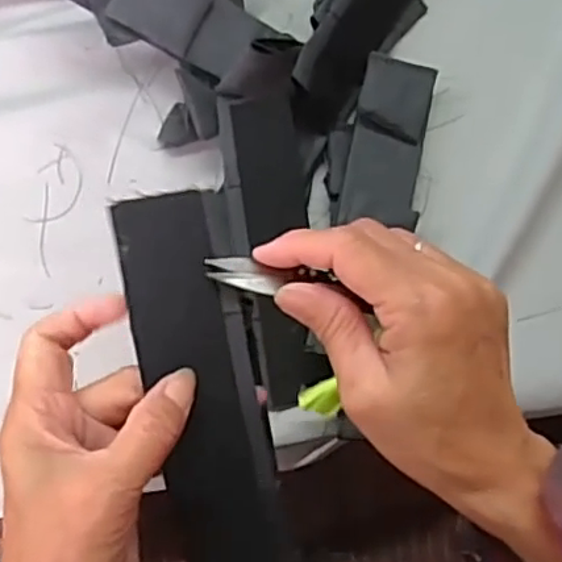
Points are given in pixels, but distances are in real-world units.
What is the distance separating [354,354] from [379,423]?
0.092ft

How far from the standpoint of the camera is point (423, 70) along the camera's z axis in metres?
0.480

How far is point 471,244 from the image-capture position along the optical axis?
0.461 metres

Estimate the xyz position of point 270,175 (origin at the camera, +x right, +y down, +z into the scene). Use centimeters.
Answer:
(-0.6, -6.4, 44.9)

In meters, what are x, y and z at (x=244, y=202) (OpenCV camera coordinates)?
(-0.022, -0.047, 0.444)

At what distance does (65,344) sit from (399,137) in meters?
0.249

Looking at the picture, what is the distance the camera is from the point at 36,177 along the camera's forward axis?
47.3 cm

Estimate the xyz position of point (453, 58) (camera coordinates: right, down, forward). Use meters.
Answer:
(0.118, -0.152, 0.498)

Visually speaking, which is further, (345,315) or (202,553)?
(202,553)

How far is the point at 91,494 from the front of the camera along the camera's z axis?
10.61 inches

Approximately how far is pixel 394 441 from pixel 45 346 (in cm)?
14.7

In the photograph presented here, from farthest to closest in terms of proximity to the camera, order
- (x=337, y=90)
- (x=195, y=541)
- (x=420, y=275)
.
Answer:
(x=337, y=90) → (x=195, y=541) → (x=420, y=275)

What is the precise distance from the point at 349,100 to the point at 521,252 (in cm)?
14.7

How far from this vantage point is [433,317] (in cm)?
26.5

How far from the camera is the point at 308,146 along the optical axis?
1.526 ft

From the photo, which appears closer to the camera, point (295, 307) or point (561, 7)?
point (295, 307)

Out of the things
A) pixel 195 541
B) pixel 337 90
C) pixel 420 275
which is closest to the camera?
pixel 420 275

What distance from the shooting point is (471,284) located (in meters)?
0.284

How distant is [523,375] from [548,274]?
0.068 m

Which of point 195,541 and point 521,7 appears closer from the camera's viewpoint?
point 195,541

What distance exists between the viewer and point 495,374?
0.287 metres

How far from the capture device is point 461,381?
10.58 inches

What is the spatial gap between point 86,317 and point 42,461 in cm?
6.5
